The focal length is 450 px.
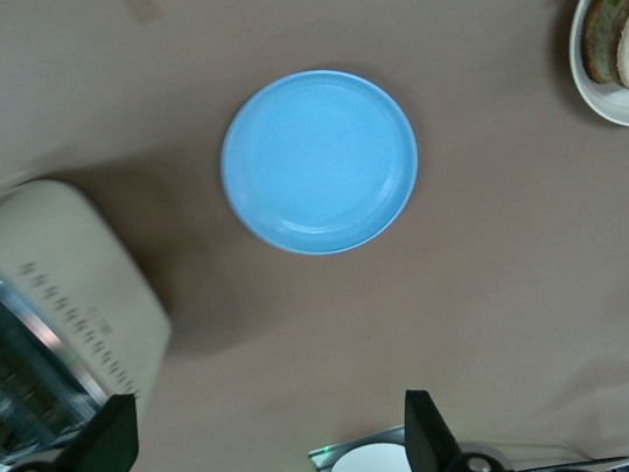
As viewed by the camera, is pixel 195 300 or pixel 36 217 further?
pixel 195 300

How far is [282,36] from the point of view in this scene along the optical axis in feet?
1.395

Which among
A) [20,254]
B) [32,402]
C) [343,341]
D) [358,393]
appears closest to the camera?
[20,254]

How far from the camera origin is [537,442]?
73.2 centimetres

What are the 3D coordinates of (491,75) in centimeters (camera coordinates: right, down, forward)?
(17.8, -16.2, 45.6)

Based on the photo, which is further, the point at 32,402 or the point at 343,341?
the point at 343,341

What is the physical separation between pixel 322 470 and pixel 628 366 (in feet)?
1.586

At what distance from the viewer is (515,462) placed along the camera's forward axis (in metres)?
0.752

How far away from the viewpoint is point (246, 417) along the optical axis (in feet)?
2.179

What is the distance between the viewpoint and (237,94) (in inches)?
17.61

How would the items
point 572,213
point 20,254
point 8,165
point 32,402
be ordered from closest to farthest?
point 20,254 < point 32,402 < point 8,165 < point 572,213

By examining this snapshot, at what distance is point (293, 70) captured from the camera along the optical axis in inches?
17.32

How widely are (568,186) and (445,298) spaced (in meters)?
0.194

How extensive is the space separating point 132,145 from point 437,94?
31.8 cm

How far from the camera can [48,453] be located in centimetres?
41.4

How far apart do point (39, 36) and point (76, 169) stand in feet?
0.432

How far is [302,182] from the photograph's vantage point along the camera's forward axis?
0.487 meters

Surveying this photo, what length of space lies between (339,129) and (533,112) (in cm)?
20.7

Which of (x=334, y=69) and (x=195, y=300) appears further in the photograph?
(x=195, y=300)

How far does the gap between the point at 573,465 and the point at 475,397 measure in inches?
10.22

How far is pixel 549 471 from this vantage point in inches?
29.97

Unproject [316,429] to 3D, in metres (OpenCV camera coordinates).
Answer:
(0.003, 0.291, 0.684)

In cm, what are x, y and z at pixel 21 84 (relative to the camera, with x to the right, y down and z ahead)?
(-28.6, -14.8, 42.8)
